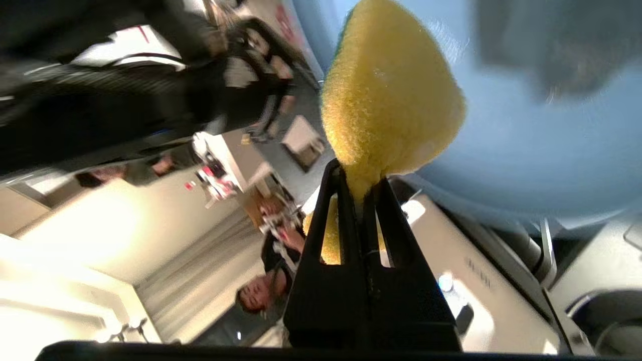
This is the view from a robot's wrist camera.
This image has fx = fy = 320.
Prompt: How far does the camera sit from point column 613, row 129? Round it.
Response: 12 centimeters

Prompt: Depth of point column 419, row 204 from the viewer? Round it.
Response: 33 centimeters

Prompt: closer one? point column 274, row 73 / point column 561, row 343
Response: point column 561, row 343

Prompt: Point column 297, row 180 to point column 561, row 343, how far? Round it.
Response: 32 centimeters

